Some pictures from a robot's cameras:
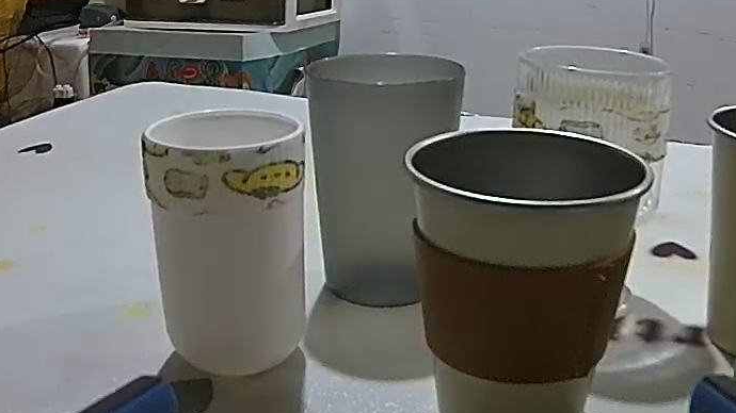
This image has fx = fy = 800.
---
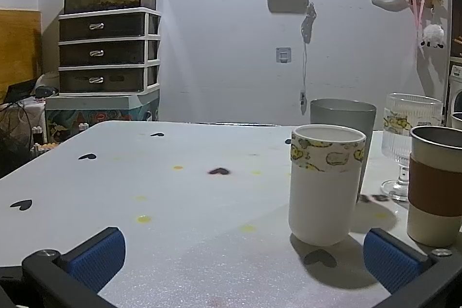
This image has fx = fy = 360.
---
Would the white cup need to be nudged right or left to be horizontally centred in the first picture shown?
right
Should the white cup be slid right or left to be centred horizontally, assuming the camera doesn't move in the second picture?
left
